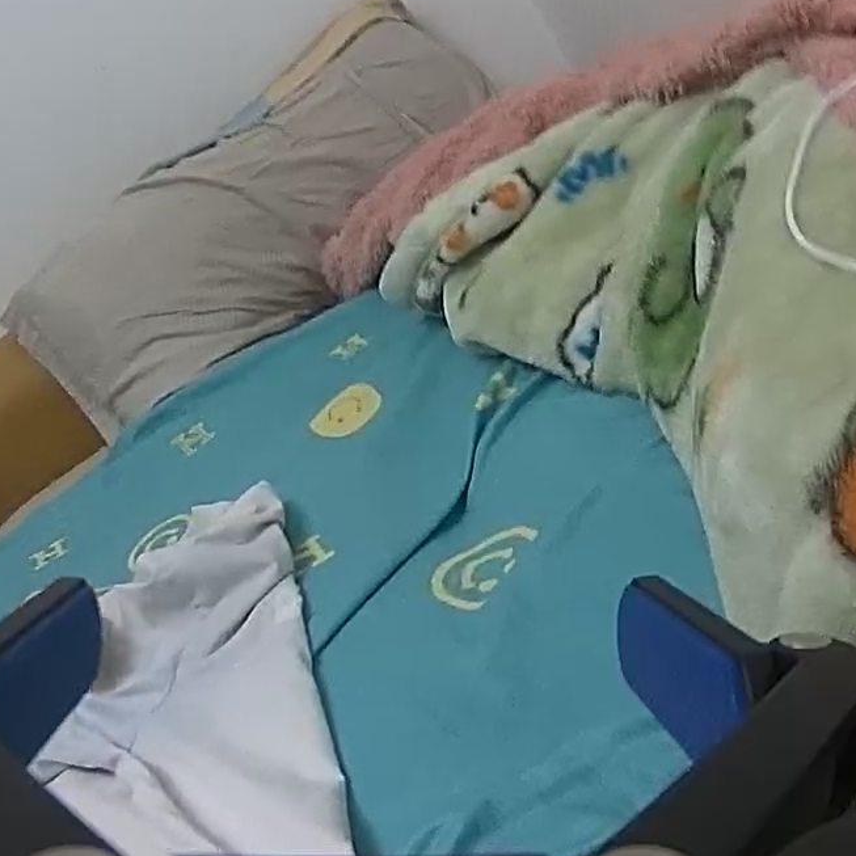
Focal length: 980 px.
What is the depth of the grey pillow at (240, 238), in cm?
129.2
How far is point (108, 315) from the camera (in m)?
1.199
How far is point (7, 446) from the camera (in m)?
1.281
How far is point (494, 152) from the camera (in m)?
0.873
